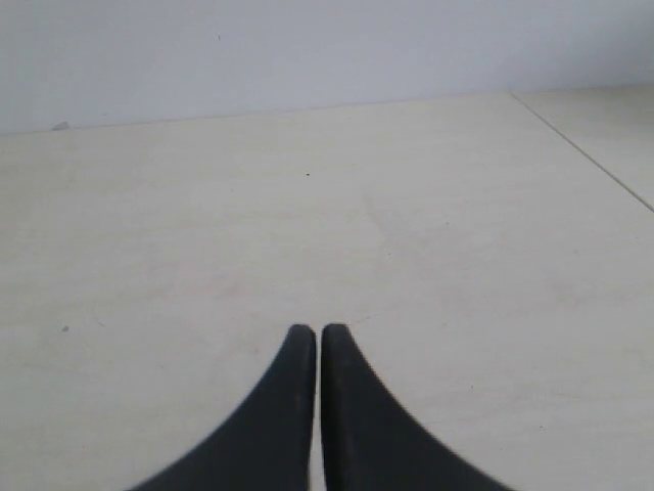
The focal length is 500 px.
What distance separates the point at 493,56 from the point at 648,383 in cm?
49.2

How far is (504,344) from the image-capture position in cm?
33.3

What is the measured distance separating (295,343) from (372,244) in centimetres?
32.4

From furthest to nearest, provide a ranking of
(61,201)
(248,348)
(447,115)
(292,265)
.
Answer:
1. (447,115)
2. (61,201)
3. (292,265)
4. (248,348)

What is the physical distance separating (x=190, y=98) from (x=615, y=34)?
573 mm

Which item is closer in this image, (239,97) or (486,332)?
(486,332)

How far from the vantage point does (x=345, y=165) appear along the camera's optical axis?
0.55 metres

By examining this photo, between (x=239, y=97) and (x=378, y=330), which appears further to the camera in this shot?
(x=239, y=97)

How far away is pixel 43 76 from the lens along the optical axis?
1.980 ft

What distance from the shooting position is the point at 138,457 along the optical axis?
0.902 feet

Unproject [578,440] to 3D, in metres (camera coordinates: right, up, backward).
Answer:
(0.138, -0.117, -0.276)

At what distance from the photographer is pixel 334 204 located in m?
0.48

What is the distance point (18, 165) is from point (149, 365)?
0.36 m

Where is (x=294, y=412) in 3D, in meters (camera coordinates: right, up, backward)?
(-0.005, -0.029, -0.079)

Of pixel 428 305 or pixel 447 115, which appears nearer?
pixel 428 305

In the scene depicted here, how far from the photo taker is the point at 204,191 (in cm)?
50.8

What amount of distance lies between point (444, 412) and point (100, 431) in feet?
0.64

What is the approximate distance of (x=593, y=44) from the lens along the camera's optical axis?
689mm

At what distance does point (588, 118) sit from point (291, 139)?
1.209 ft

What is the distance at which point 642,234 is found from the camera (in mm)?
428

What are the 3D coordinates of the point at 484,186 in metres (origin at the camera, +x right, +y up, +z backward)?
(0.158, 0.038, -0.501)

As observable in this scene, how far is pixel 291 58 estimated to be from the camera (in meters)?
0.64

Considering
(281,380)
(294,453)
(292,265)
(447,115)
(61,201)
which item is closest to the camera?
(294,453)
